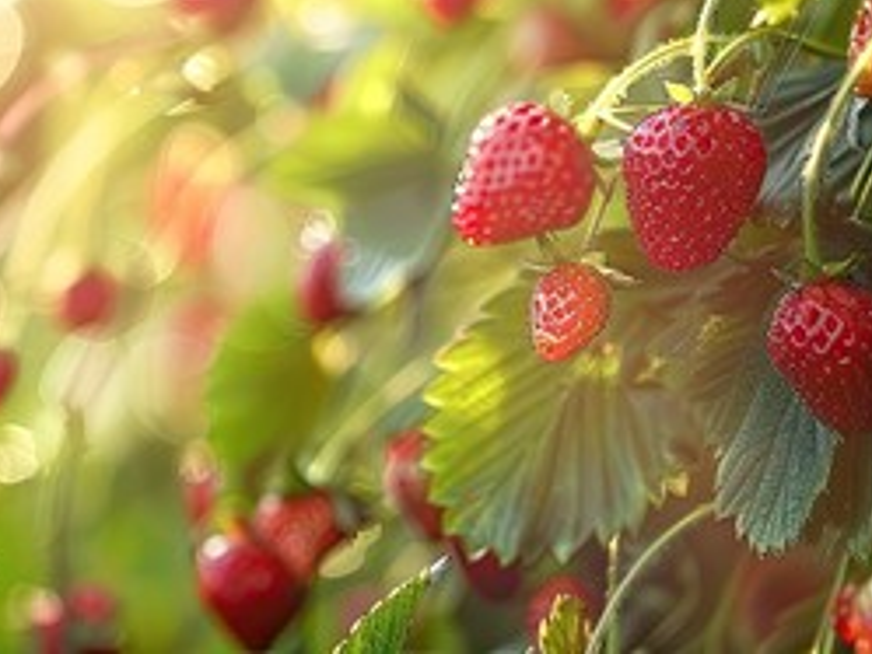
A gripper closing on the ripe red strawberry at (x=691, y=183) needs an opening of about 2.4 cm.
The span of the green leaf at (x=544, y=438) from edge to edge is 4.8 cm.
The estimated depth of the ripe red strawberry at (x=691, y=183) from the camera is 71.7 cm.
